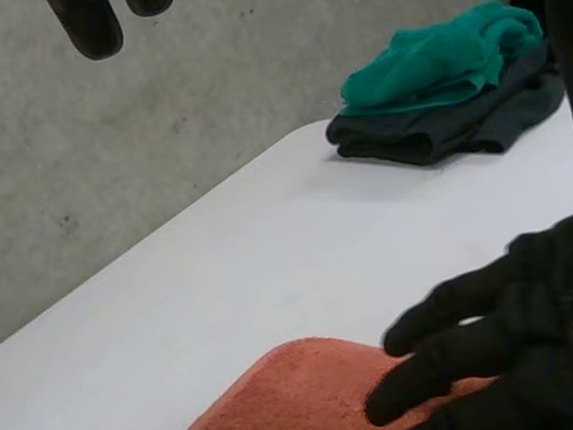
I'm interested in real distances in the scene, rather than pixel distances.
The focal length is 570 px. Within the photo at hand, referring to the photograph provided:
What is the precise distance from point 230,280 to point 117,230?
267 millimetres

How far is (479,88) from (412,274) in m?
0.249

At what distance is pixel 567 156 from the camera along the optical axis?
49.2cm

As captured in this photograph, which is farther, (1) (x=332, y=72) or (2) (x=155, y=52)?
(1) (x=332, y=72)

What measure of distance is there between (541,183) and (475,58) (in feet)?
0.532

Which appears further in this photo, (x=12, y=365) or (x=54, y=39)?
(x=54, y=39)

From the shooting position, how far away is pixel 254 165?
869 mm

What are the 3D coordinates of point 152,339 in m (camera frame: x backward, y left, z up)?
(-0.499, 0.114, -0.106)

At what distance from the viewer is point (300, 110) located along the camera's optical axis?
3.260ft

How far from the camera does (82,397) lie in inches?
18.22

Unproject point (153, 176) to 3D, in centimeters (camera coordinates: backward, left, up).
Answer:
(-78.4, 18.1, 5.3)

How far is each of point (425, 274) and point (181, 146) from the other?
49.2 centimetres

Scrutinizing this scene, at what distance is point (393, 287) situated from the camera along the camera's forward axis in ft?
1.381

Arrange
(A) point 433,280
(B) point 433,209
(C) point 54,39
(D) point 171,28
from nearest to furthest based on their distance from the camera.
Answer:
(A) point 433,280 → (B) point 433,209 → (C) point 54,39 → (D) point 171,28

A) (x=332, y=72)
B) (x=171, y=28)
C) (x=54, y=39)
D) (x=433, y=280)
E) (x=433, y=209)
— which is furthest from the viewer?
(x=332, y=72)

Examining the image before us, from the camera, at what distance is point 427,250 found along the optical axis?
447 mm

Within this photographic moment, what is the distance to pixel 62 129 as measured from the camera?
27.32 inches

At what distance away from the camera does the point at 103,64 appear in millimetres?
729

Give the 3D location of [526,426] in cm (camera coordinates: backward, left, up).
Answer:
(-18.4, -7.8, -6.9)

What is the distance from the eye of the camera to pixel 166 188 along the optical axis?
799 mm

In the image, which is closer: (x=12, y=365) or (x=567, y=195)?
(x=567, y=195)

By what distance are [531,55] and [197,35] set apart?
1.563ft

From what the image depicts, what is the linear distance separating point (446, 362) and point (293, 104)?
2.628ft
